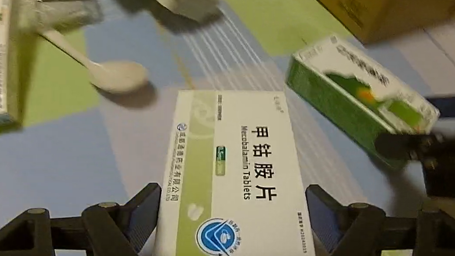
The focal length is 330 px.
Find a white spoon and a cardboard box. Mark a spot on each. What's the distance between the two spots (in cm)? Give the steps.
White spoon: at (117, 77), depth: about 22.5 cm
Cardboard box: at (232, 212), depth: about 13.4 cm
Offset across the image: about 10.7 cm
Depth offset = 22.5 - 13.4 = 9.1 cm
Distance = sqrt(offset across the image^2 + depth offset^2) = sqrt(10.7^2 + 9.1^2) = 14.0 cm
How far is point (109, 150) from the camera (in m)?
0.206
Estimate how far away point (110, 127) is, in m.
0.217
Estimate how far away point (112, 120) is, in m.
0.220
